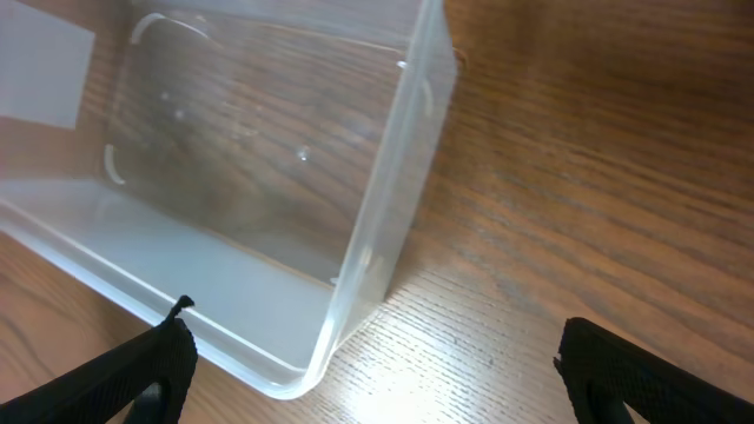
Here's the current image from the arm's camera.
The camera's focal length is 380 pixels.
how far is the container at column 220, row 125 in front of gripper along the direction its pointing 218 millimetres
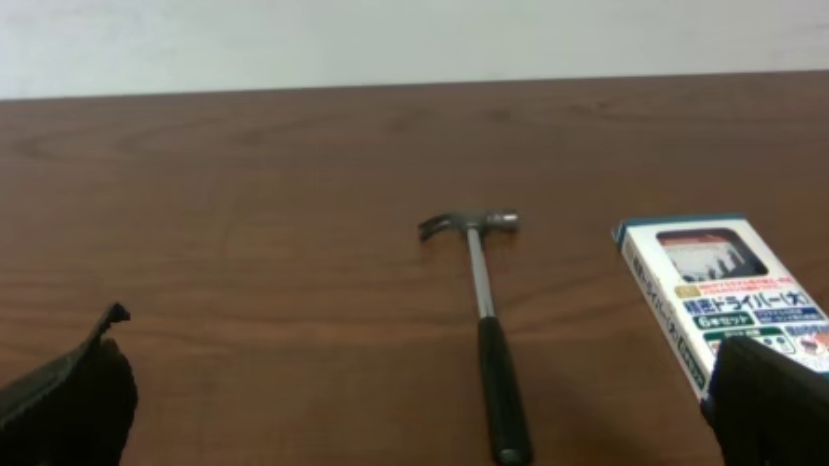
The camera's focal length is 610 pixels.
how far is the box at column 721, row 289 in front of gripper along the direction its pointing 191 millimetres
